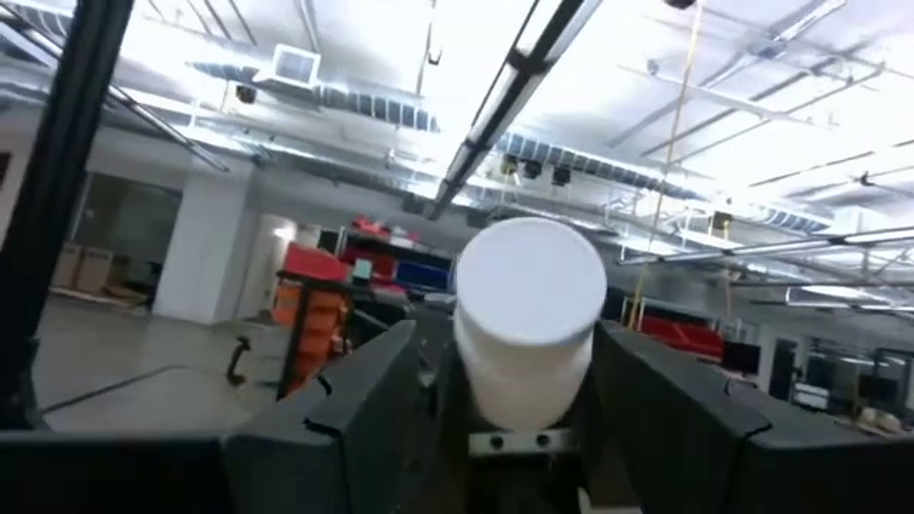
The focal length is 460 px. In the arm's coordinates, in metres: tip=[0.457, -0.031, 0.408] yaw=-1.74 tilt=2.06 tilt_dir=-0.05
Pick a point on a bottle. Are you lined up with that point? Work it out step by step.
Bottle: at (529, 336)
Spot straight below the gripper: (504, 339)
Gap right in the image ≈ 0.005 m
Gap up in the image ≈ -0.005 m
Image right, in the arm's axes = (cos(yaw), sin(yaw)) = (cos(-1.74), sin(-1.74)) = (-0.168, -0.986)
Image up, in the arm's axes = (-sin(yaw), cos(yaw)) = (0.986, -0.168)
Move = gap right × image right + gap up × image up = 0.005 × (-0.168, -0.986) + (-0.005) × (0.986, -0.168) = (-0.006, -0.004) m
New position = tip + move = (0.457, -0.031) + (-0.006, -0.004) = (0.451, -0.035) m
Distance to move = √((-0.006)² + (-0.004)²) = 0.007 m
Lined up (within 0.02 m)? 0.007 < 0.02, so yes
